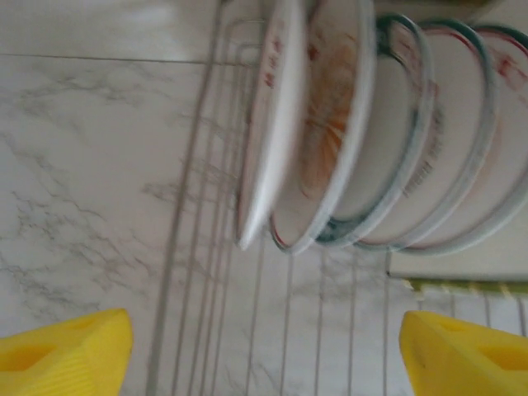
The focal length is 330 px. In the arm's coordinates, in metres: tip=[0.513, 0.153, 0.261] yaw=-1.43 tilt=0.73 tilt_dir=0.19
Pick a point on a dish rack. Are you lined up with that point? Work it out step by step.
Dish rack: pixel (259, 321)
Where the gripper would land, going straight down: (277, 309)
Offset right in the image ≈ -0.019 m
Offset up in the image ≈ -0.011 m
Image right, in the arm's axes = (cos(yaw), sin(yaw)) = (cos(-1.43), sin(-1.43)) = (0.140, -0.990)
Image up, in the arm's axes = (-sin(yaw), cos(yaw)) = (0.990, 0.140)
Move = offset right * image right + offset up * image up = -0.019 * (0.140, -0.990) + (-0.011) * (0.990, 0.140) = (-0.014, 0.017) m
Target = tip + move = (0.513, 0.153) + (-0.014, 0.017) = (0.499, 0.170) m
Length of the move = sqrt((-0.014)^2 + 0.017^2) = 0.022 m
Lined up (within 0.02 m)? 0.022 >= 0.02, so no
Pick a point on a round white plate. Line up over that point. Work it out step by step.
Round white plate: pixel (279, 103)
Where the gripper would land, going straight down: (277, 309)
Offset right in the image ≈ 0.004 m
Offset up in the image ≈ 0.101 m
Image right, in the arm's axes = (cos(yaw), sin(yaw)) = (cos(-1.43), sin(-1.43)) = (0.140, -0.990)
Image up, in the arm's axes = (-sin(yaw), cos(yaw)) = (0.990, 0.140)
Move = offset right * image right + offset up * image up = 0.004 * (0.140, -0.990) + 0.101 * (0.990, 0.140) = (0.101, 0.010) m
Target = tip + move = (0.513, 0.153) + (0.101, 0.010) = (0.614, 0.163) m
Length of the move = sqrt(0.101^2 + 0.010^2) = 0.101 m
Lined up to begin with (within 0.02 m)? 0.101 >= 0.02, so no
